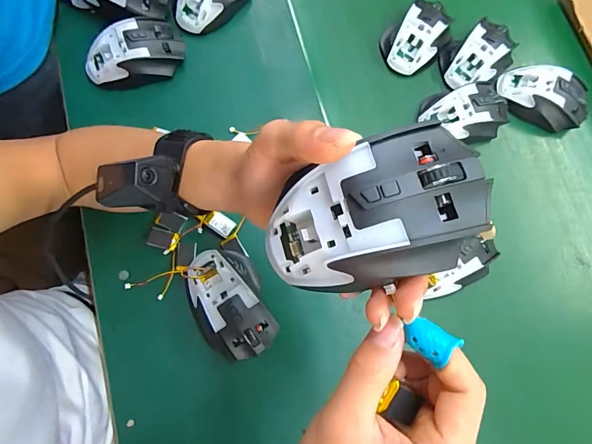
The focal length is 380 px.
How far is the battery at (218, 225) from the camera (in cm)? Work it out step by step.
Endpoints: (207, 214), (231, 231)
True size ≈ 3.3 cm
Apparent size = √((231 − 207)² + (231 − 214)²) = 29 px
Depth = focal length × true size / apparent size = 380 × 3.3 / 29 = 43.2 cm
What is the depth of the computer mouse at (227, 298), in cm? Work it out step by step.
Endpoints: (208, 249), (251, 358)
True size ≈ 12.0 cm
Apparent size = √((251 − 208)² + (358 − 249)²) = 117 px
Depth = focal length × true size / apparent size = 380 × 12.0 / 117 = 39.0 cm
